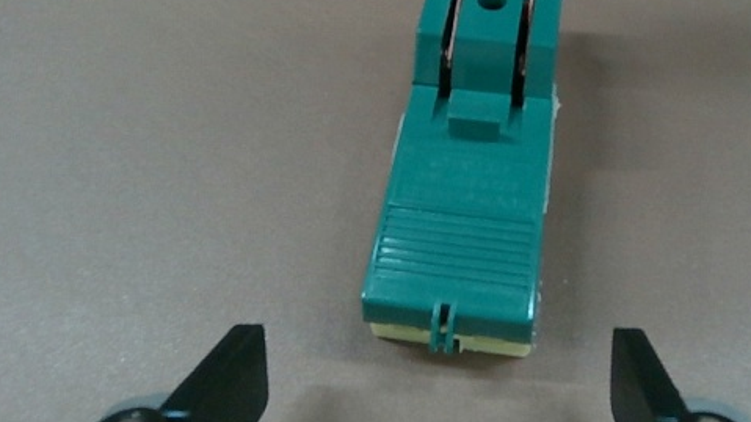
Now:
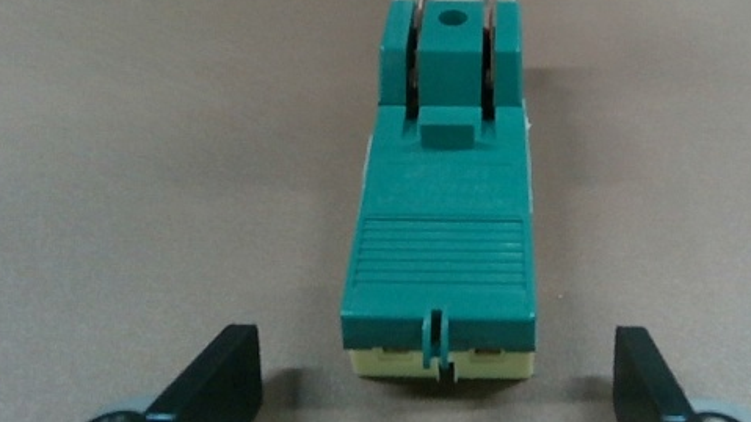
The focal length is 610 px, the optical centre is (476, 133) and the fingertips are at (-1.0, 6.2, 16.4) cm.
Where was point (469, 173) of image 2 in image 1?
[490, 168]
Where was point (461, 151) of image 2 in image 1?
[486, 143]
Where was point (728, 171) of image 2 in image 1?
out of view
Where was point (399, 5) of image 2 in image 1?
out of view
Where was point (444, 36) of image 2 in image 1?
[481, 22]
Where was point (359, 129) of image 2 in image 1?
[397, 88]
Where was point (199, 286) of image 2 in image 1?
[241, 236]
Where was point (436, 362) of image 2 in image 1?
[442, 346]
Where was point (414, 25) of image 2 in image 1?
[455, 0]
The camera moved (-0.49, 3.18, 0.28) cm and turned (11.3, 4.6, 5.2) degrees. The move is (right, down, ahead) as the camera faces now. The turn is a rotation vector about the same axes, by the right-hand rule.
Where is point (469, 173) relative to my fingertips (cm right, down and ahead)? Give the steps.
Match in image 1: (490, 168)
Lens distortion: small
Corrected for the turn = (490, 168) rotated by (-11.3, -4.6, -5.2) degrees = (449, 293)
Disparity in y = 293 - 173 = 120 px
Pixels from centre = 293 - 133 = 160 px
Depth = (focal length * move down - pixels from centre * move ahead) / disparity = (610 * 3.18 - 160 * 0.28) / 120 = (1939.8 - 44.8) / 120 = 1895 / 120 = 15.8 cm
Right of the camera = (x - centre x) * depth / focal length = (469 - 476) * 15.8 / 610 = -0.2 cm
Down from the camera = (y - centre y) * depth / focal length = (173 - 133) * 15.8 / 610 = 1.0 cm
Offset = (right, down, depth) - fingertips = (-0.2, 1.0, 15.8) - (-1.0, 6.2, 16.4) = (0.8, -5.2, -0.6) cm
Would the fingertips close on that exact spot? no
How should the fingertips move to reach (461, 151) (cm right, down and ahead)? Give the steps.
Match in image 1: (486, 143)
Lens distortion: small
Corrected for the turn = (486, 143) rotated by (-11.3, -4.6, -5.2) degrees = (443, 267)
Disparity in y = 267 - 151 = 116 px
Pixels from centre = 267 - 133 = 134 px
Depth = (focal length * move down - pixels from centre * move ahead) / disparity = (610 * 3.18 - 134 * 0.28) / 116 = (1939.8 - 37.52) / 116 = 1902.28 / 116 = 16.4 cm
Right of the camera = (x - centre x) * depth / focal length = (461 - 476) * 16.4 / 610 = -0.4 cm
Down from the camera = (y - centre y) * depth / focal length = (151 - 133) * 16.4 / 610 = 0.5 cm
Offset = (right, down, depth) - fingertips = (-0.4, 0.5, 16.4) - (-1.0, 6.2, 16.4) = (0.6, -5.7, 0.0) cm
Would the fingertips close on that exact spot? no
